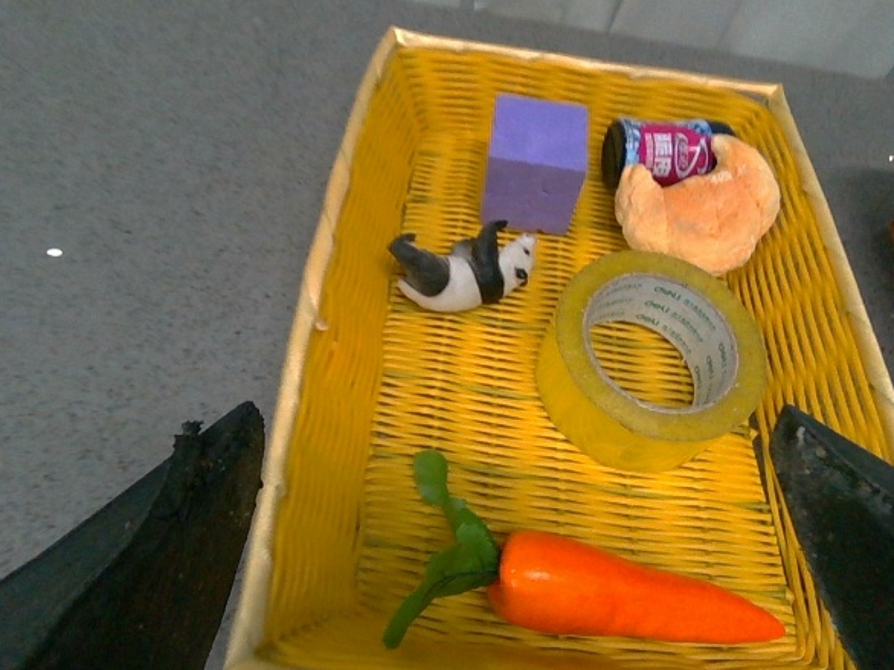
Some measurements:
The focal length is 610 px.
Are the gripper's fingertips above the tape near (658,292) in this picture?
no
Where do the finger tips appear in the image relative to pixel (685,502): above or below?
above
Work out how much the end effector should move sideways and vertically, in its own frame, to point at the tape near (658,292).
right by 10.2 cm, down by 8.9 cm
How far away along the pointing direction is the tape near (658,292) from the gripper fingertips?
21.8 cm
